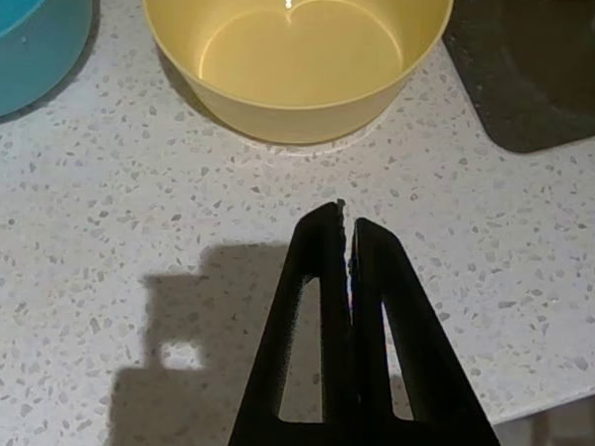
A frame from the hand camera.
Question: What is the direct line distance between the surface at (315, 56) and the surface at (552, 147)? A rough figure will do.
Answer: About 11 cm.

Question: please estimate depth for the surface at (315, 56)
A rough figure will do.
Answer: About 31 cm.

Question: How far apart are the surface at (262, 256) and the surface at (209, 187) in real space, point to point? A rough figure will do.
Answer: About 4 cm.

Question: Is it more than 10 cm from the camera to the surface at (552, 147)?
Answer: Yep.

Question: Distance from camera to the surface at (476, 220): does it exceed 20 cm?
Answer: Yep.

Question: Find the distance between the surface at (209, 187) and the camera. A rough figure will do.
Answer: About 28 cm.

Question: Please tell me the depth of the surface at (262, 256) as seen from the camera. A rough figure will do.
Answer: About 27 cm.

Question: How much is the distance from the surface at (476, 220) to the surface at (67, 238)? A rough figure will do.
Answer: About 18 cm.

